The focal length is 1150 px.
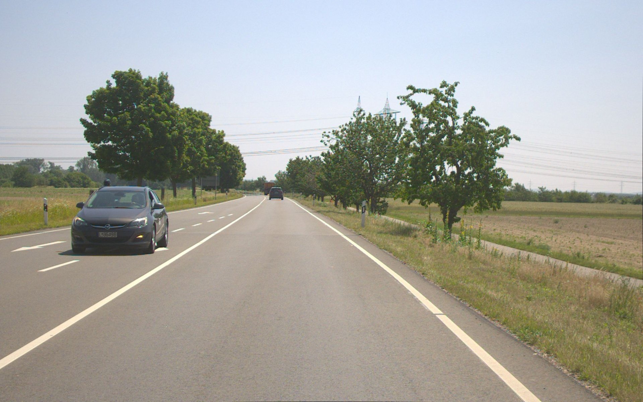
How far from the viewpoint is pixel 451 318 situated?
43.8 ft

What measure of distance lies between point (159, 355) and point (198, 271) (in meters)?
10.0

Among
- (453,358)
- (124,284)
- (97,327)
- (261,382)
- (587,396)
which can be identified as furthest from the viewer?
(124,284)

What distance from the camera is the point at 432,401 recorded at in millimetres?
8281

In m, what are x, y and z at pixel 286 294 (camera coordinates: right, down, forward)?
(-0.47, 1.36, 16.15)

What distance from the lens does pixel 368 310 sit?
14183 millimetres

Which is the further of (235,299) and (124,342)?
(235,299)

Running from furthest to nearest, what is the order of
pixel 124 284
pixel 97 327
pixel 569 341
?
pixel 124 284, pixel 97 327, pixel 569 341

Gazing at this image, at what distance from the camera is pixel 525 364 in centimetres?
996

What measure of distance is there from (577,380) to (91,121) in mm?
71211

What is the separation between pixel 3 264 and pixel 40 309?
7984mm

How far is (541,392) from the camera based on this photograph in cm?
859

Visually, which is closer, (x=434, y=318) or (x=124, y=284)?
(x=434, y=318)

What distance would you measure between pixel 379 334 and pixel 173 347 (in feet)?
7.28

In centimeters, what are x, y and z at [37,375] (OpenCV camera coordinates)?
(-226, 142, 921)

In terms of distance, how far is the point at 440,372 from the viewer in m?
9.50

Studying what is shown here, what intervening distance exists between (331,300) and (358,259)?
28.9 ft

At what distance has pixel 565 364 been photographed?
10.1m

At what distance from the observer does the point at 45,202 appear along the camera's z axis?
49586 mm

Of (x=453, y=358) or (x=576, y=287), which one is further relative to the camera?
(x=576, y=287)

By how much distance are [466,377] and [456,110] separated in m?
30.8

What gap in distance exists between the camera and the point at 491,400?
827 centimetres

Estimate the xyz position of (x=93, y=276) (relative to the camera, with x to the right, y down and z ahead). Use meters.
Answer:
(-3.69, 1.30, 18.75)
